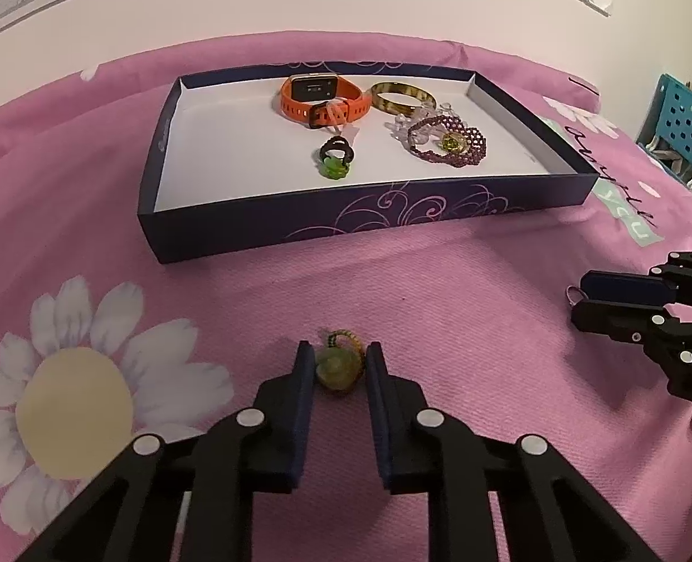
What's the z-distance of the dark blue tray at (362,219) from the camera? I need it in mm.
About 166 millimeters.
the depth at the green stone at (334,164)? I need it in mm.
194 millimeters or so.
Less than 90 millimeters from the camera: is that where the pink floral cloth at (446,309) is? True or false?
False.
